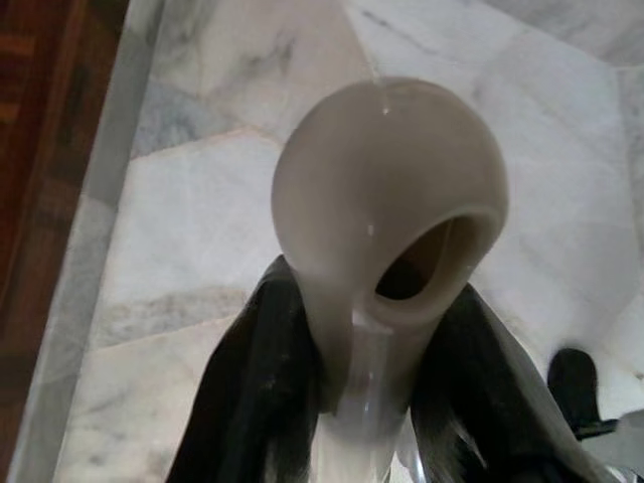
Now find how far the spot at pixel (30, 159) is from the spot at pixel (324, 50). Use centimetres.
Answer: 48.0 centimetres
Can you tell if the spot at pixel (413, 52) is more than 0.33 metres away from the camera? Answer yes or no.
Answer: Yes
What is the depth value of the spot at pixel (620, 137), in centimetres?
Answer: 66.4 centimetres
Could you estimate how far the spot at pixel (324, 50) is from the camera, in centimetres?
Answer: 71.4 centimetres
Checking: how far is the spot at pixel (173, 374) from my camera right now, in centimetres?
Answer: 66.1 centimetres
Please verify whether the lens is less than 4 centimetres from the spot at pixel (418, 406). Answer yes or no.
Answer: No
